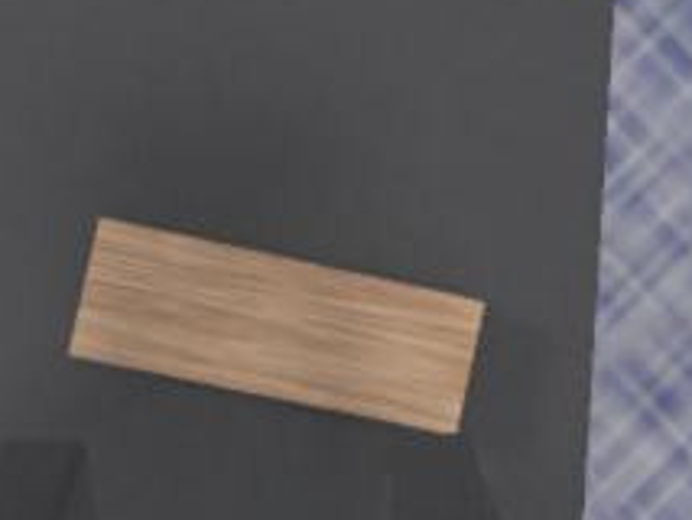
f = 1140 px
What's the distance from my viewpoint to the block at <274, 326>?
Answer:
The depth is 19.4 centimetres.
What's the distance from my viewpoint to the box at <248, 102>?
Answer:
The depth is 21.2 centimetres.
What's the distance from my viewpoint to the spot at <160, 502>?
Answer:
The depth is 21.2 centimetres.
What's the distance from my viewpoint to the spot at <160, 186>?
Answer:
The depth is 21.1 centimetres.
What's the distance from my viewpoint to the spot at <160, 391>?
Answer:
The depth is 21.2 centimetres.
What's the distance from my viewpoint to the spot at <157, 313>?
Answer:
The depth is 19.2 centimetres.
